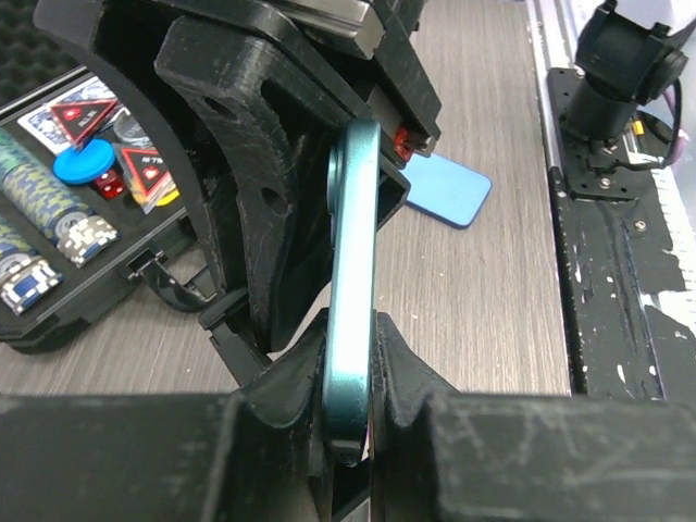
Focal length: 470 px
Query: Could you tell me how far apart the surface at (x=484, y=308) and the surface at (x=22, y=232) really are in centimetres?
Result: 38
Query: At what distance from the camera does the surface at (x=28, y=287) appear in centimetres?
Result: 34
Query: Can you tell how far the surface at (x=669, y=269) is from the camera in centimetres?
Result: 43
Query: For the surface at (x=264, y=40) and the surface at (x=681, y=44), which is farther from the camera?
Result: surface at (x=681, y=44)
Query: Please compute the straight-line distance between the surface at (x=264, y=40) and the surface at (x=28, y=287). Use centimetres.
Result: 34
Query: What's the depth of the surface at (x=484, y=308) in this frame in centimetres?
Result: 41
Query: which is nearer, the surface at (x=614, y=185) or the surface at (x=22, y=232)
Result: surface at (x=22, y=232)
